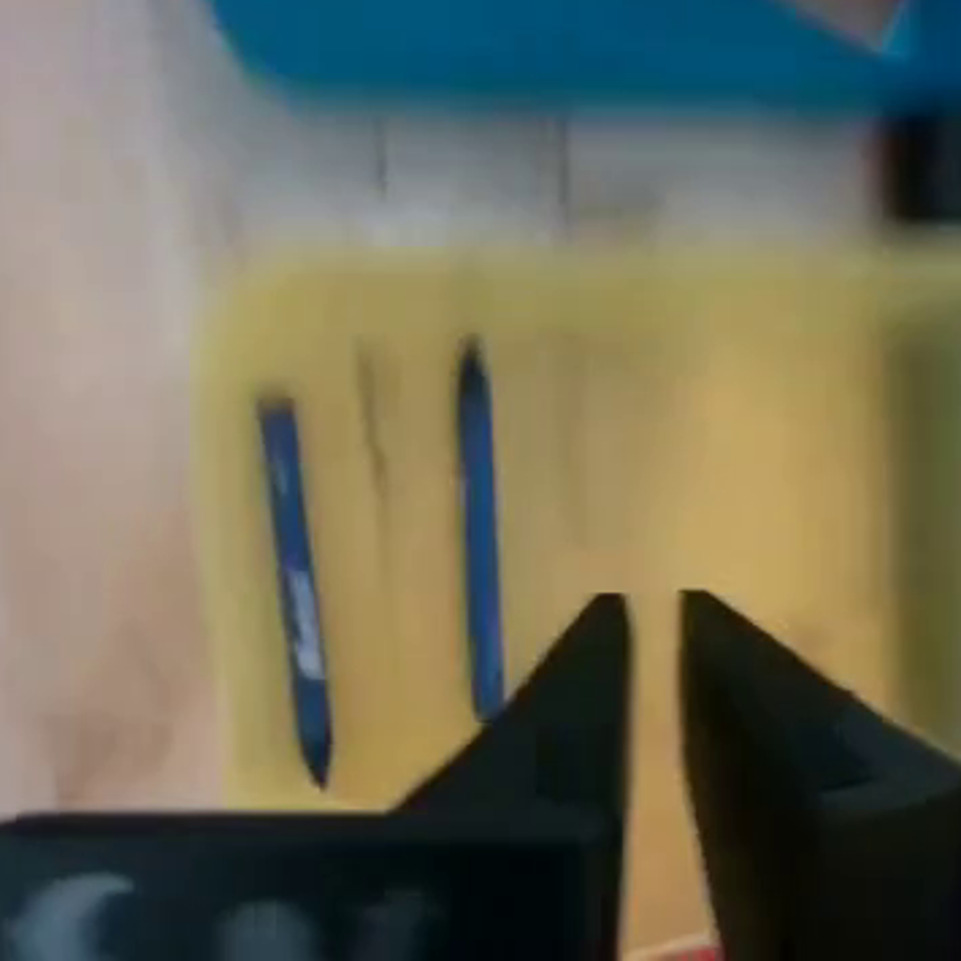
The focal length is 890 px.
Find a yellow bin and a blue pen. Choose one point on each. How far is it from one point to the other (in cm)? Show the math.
Yellow bin: pixel (816, 431), depth ≈ 24.0 cm
Blue pen: pixel (280, 437), depth ≈ 19.8 cm
Offset in the image plane ≈ 13.3 cm
Depth offset = 24.0 - 19.8 = 4.2 cm
Straight-line distance = √(offset in the image plane² + depth offset²) = √(13.3² + 4.2²) = 13.9 cm
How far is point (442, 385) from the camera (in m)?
0.21
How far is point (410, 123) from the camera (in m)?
0.20
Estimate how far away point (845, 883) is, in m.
0.05
